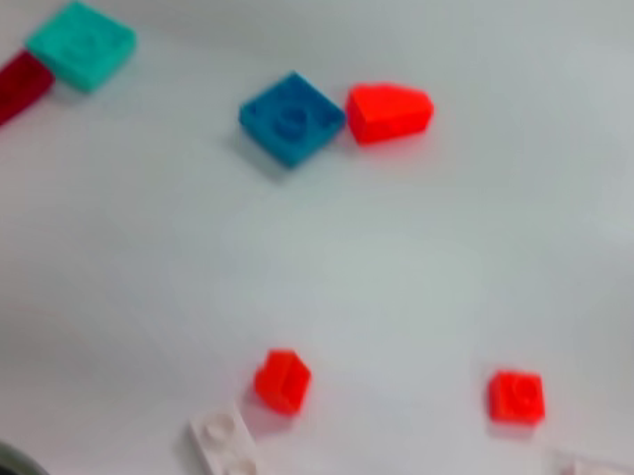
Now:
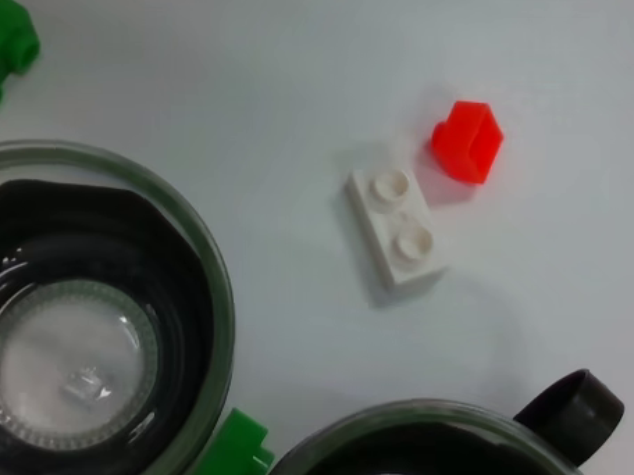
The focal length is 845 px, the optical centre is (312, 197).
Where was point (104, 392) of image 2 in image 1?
out of view
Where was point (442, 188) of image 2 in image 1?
[266, 420]
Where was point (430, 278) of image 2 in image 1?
out of view
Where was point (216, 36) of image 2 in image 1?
[71, 318]
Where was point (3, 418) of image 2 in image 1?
out of view
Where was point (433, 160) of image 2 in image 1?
[257, 397]
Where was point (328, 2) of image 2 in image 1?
[164, 279]
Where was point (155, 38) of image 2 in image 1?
[19, 325]
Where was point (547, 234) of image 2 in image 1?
[354, 449]
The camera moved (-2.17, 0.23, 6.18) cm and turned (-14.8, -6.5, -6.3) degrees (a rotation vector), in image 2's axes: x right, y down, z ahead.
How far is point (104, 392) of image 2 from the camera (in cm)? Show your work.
Same point in image 1: out of view, so can't triangulate
Estimated depth ≈ 20.1 cm
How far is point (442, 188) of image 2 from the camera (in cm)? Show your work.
Same point in image 1: (266, 420)
Lens distortion: small
Without the rotation = (266, 420) rotated by (14.8, 6.5, 6.3) degrees = (351, 196)
Disparity in x = 351 − 442 = -91 px
Pixels from centre = 351 − 312 = 39 px
Depth = (focal length × move right − pixels from centre × move ahead) ÷ disparity = (845 × (-2.17) − 39 × 6.18) ÷ (-91) = (-1833.65 − 241.02) ÷ (-91) = -2074.67 ÷ (-91) = 22.8 cm
